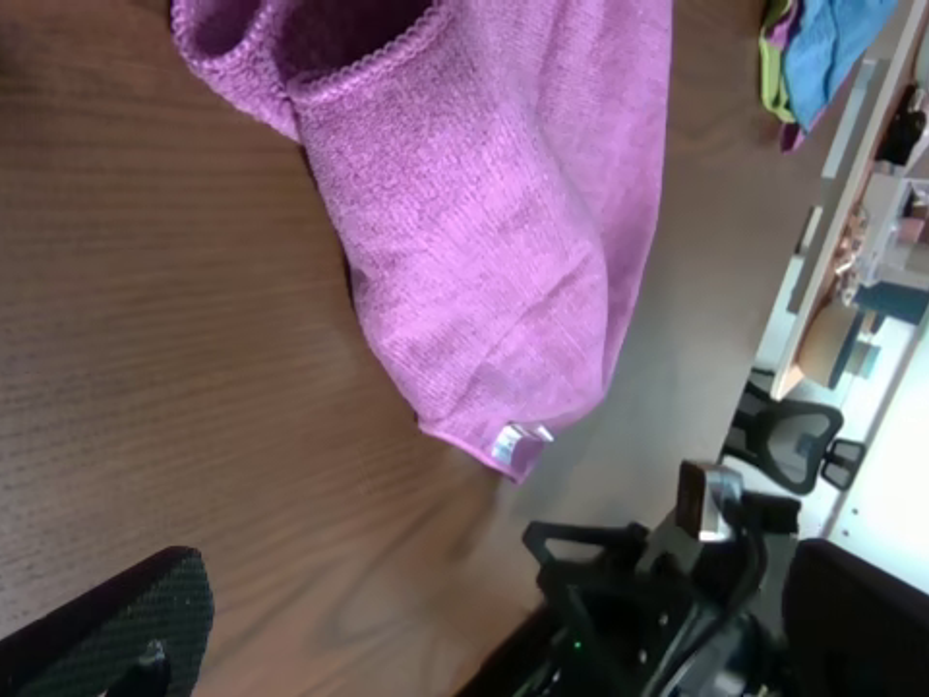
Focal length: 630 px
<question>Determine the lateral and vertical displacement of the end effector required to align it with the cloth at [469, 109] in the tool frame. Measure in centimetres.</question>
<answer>0.4 to the left, then 5.6 up</answer>
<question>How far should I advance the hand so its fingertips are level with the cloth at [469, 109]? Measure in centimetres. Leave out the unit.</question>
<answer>10.4</answer>
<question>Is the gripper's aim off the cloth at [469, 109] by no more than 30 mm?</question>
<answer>No.</answer>
